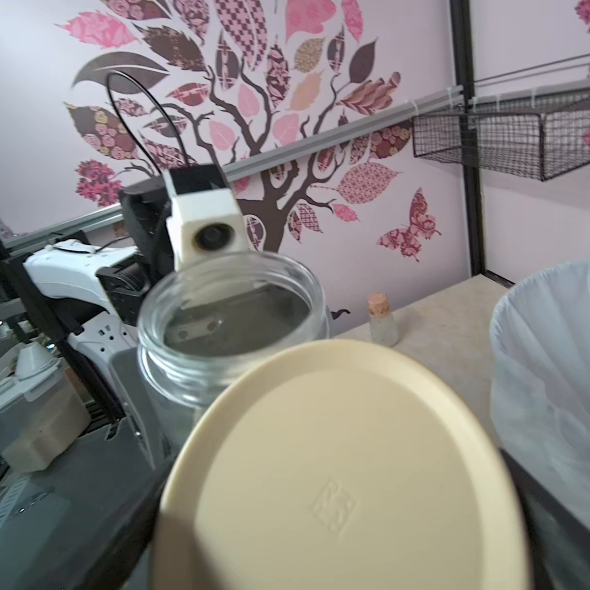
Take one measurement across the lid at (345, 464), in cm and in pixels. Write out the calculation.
Physical span ≈ 7.3 cm
Opposite edges: (174, 464), (503, 464)
Apparent span = 503 − 174 = 329 px
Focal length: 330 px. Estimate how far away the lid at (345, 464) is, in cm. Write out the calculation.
Depth = focal length × physical span ÷ apparent span = 330 × 7.3 ÷ 329 = 7.3 cm
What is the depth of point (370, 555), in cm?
6.4
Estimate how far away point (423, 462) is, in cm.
7.4
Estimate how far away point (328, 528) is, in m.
0.068
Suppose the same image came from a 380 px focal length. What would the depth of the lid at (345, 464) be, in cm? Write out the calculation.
Depth = focal length × physical span ÷ apparent span = 380 × 7.3 ÷ 329 = 8.4 cm
